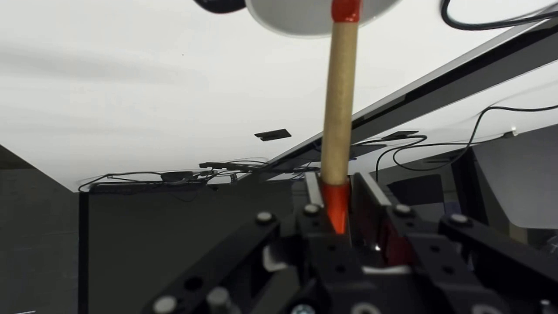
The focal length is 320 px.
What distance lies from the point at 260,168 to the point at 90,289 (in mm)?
876

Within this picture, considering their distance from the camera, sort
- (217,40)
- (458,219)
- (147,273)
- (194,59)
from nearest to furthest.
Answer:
1. (458,219)
2. (217,40)
3. (194,59)
4. (147,273)

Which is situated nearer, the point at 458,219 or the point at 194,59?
the point at 458,219

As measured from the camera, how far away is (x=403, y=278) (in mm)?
92

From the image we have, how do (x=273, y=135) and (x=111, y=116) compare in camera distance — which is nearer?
(x=111, y=116)

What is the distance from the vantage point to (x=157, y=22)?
310 millimetres

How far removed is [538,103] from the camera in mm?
769

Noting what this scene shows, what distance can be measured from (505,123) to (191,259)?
133.5cm

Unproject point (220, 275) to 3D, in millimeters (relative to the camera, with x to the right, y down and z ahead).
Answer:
(-16, 34, 91)

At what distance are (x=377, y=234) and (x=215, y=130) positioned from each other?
593 millimetres

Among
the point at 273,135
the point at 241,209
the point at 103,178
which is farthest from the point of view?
the point at 241,209

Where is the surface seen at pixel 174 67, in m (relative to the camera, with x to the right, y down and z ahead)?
(-0.130, -0.111, 0.399)

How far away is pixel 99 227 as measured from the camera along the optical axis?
1366 millimetres

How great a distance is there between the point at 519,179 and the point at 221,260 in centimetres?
166.0

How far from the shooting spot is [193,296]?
0.274 ft

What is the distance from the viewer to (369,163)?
144.3cm

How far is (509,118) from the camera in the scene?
897 millimetres

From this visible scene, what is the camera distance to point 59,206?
2241 millimetres

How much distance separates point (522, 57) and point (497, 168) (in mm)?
1095

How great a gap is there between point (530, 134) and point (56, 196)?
2.763 m

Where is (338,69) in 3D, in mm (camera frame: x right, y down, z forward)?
(27, -40, 147)

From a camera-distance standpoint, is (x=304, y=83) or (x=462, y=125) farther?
(x=462, y=125)

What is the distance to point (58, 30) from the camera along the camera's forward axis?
30.4cm
